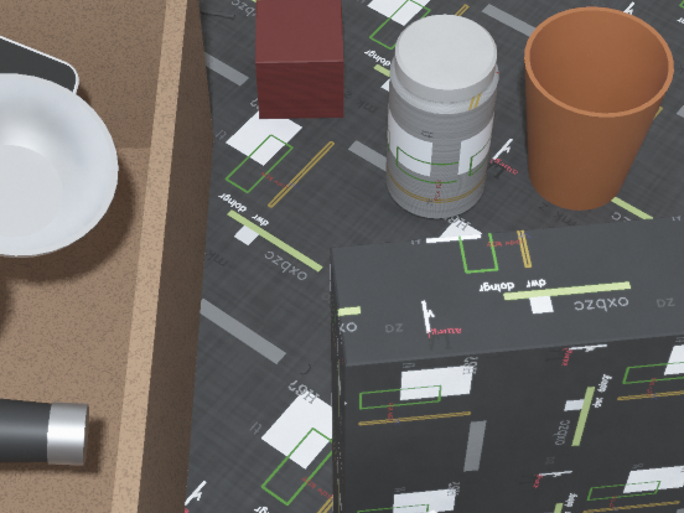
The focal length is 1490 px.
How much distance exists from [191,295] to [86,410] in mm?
146

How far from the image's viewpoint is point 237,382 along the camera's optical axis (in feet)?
2.856

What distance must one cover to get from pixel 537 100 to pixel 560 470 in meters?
0.292

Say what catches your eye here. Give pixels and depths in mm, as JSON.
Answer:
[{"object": "bowl", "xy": [16, 162], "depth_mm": 795}, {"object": "cube", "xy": [299, 58], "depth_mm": 941}]

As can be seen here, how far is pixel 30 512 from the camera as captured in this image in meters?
0.820

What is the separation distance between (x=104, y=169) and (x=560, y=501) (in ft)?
0.964

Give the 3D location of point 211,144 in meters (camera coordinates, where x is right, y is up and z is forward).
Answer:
(-0.084, 0.072, 0.960)

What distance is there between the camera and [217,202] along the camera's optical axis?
0.946 meters

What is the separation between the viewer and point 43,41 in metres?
0.886

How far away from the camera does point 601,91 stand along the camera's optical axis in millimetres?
940

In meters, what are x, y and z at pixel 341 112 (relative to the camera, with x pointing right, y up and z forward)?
(0.000, 0.095, 0.981)

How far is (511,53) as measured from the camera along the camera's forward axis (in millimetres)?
1019

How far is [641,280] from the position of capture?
574 millimetres

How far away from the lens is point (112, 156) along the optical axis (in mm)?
776

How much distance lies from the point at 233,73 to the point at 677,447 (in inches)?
18.73
